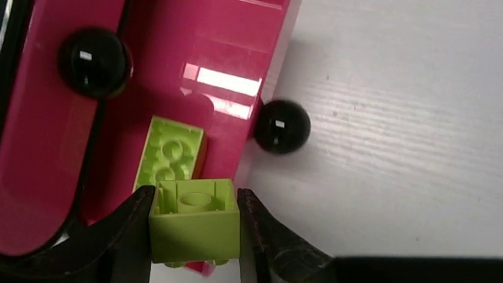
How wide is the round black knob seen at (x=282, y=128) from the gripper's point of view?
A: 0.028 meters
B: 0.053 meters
A
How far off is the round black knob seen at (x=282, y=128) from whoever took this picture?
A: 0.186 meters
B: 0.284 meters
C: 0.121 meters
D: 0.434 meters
A
